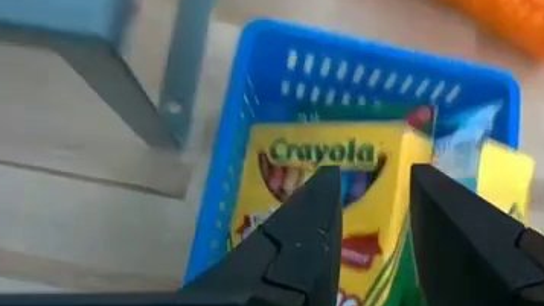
[request] How far is the blue basket at (310,87) laterally from where the fingertips are? Roughly is fine.
[reply] Approximately 1 inch left.
[request] Quick check: fingertips to the blue basket at (310,87), along the approach axis, how far? Roughly is fine.
[reply] 4 inches from the fingertips.
